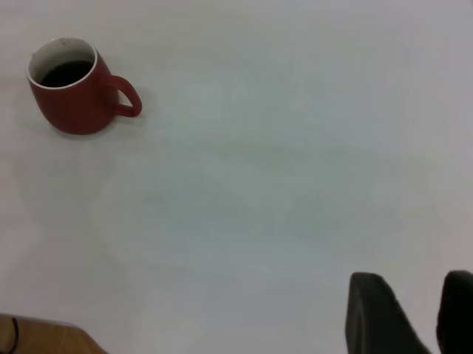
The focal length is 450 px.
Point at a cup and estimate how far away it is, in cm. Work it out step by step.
Location: (75, 99)
Endpoints: (38, 106), (109, 70)
Size in pixels = √((109 - 38)² + (106 - 70)²) = 80 px
Physical size ≈ 9.5 cm
Distance from the camera = focal length · physical size / size in pixels = 450 · 9.5 / 80 = 53.4 cm
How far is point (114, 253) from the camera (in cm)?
49.7
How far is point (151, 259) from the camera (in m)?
0.494
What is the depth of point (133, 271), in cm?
48.7
